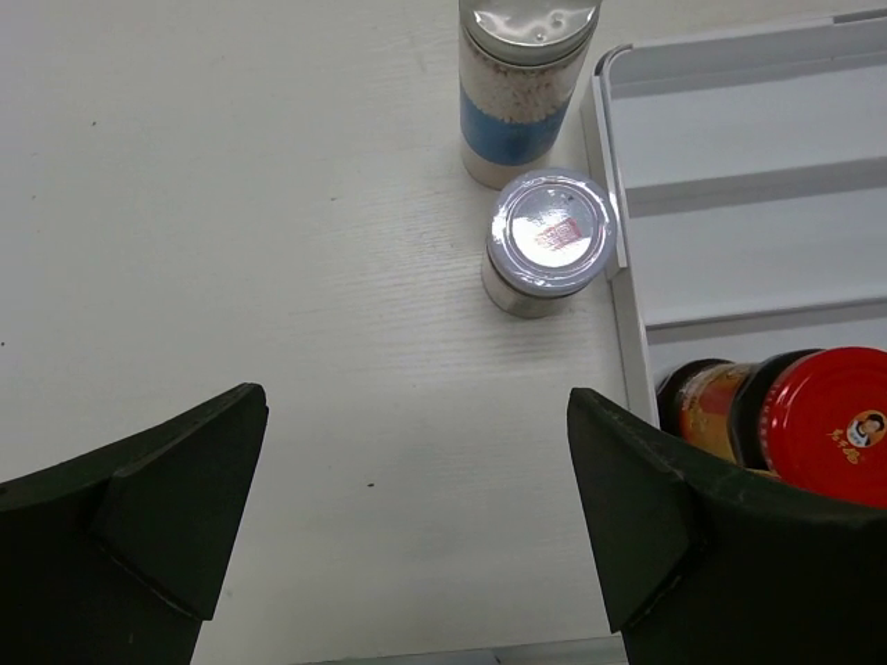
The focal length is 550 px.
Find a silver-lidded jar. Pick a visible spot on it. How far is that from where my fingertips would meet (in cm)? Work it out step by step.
Where the fingertips would meet: at (413, 399), depth: about 14.9 cm
Silver-lidded jar: at (552, 229), depth: about 25.7 cm
Forward = object depth - fingertip depth = 25.7 - 14.9 = 10.8 cm
Right of the fingertips: about 6.2 cm
Down from the fingertips: about -6.8 cm
Distance = sqrt(forward^2 + right^2 + down^2) = sqrt(10.8^2 + 6.2^2 + (-6.8)^2) = 14.2 cm
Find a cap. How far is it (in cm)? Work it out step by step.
Pixel: (531, 33)
Edge pixels: (470, 33), (589, 33)
Span in pixels = 589 - 470 = 119 px
Actual span: about 4.7 cm
Distance from the camera = focal length * actual span / span in pixels = 550 * 4.7 / 119 = 21.7 cm
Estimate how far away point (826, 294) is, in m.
0.332
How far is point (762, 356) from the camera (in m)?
0.331
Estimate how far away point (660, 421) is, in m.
0.315
